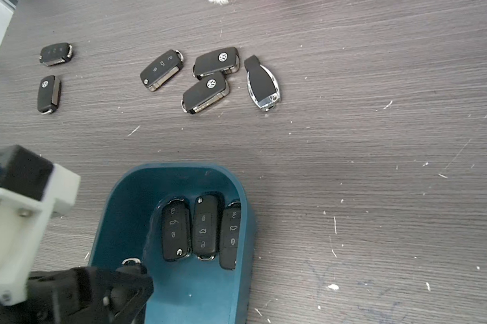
(1) Is the chrome-edged car key at column 262, row 82 small enough across to fit a 3.1 inches opening?
1: Yes
2: No
Solution: 1
(2) Tell me which of the black car key at column 165, row 66 and the chrome-edged car key at column 262, row 82 sits nearer to the lens.
1: the chrome-edged car key
2: the black car key
Solution: 1
